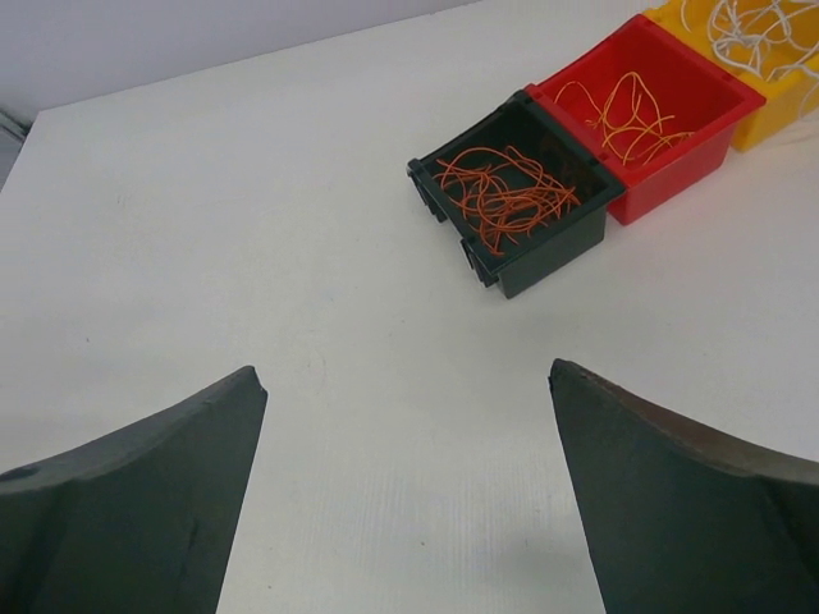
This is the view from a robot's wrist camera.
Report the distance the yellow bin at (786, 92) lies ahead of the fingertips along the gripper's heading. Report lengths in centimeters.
28.1
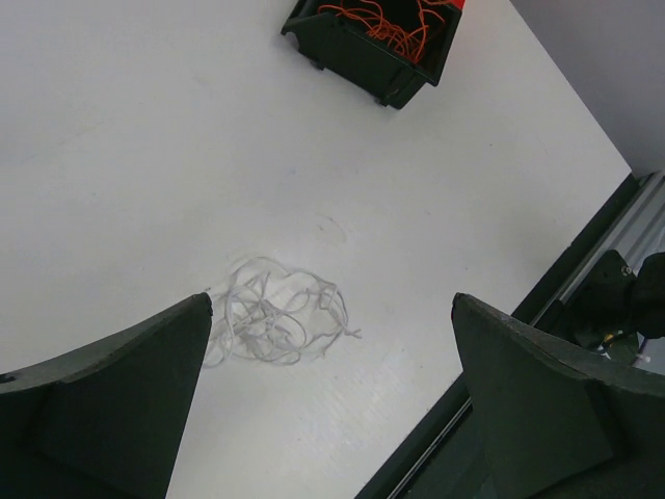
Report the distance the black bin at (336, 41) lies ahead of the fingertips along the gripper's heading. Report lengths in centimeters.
38.1
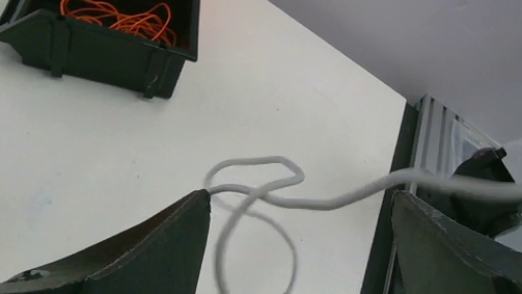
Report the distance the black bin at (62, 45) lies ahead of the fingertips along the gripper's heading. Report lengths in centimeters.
23.5
